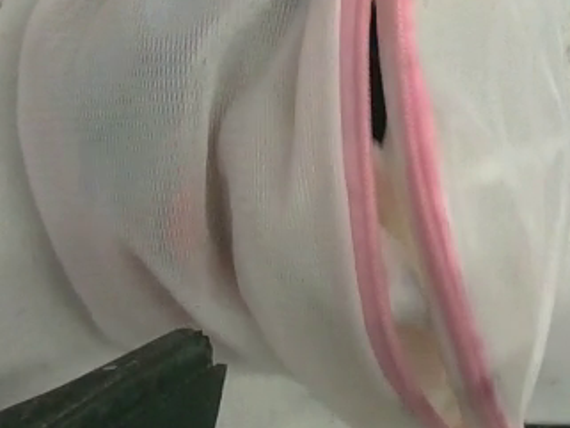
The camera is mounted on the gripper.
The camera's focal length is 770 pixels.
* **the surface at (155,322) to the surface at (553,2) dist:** 11 inches
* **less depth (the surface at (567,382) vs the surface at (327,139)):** The surface at (327,139)
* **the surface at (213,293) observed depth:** 8 inches
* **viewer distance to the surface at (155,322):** 9 inches
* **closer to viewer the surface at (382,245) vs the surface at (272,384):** The surface at (382,245)
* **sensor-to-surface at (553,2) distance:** 16 inches
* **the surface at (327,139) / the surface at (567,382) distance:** 12 inches
